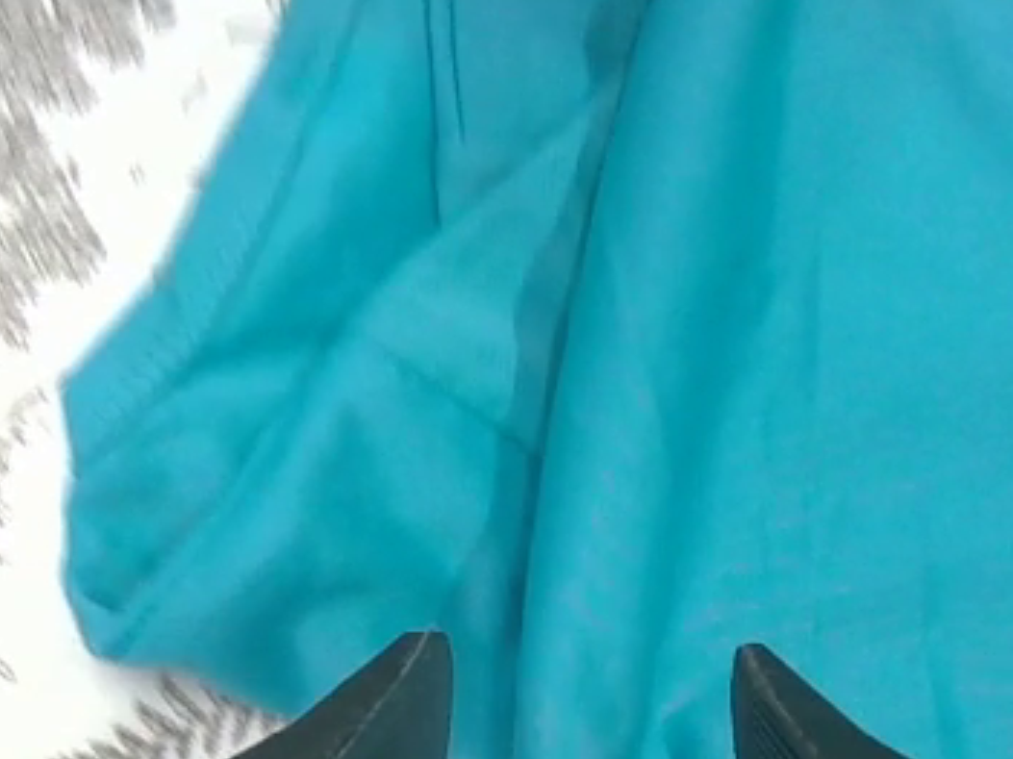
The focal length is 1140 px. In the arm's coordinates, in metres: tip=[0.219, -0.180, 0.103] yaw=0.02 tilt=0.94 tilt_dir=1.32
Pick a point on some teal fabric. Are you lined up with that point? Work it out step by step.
Teal fabric: pixel (708, 249)
Spot straight below the gripper: (450, 624)
Gap right in the image ~ 0.045 m
Gap up in the image ~ 0.073 m
Image right, in the arm's axes = (cos(yaw), sin(yaw)) = (cos(0.02), sin(0.02)) = (1.000, 0.020)
Image up, in the arm's axes = (-sin(yaw), cos(yaw)) = (-0.020, 1.000)
Move = gap right * image right + gap up * image up = 0.045 * (1.000, 0.020) + 0.073 * (-0.020, 1.000) = (0.044, 0.074) m
Goal = tip + move = (0.219, -0.180) + (0.044, 0.074) = (0.263, -0.106) m
Length of the move = sqrt(0.044**2 + 0.074**2) = 0.086 m
Lined up (within 0.02 m)? 0.086 >= 0.02, so no
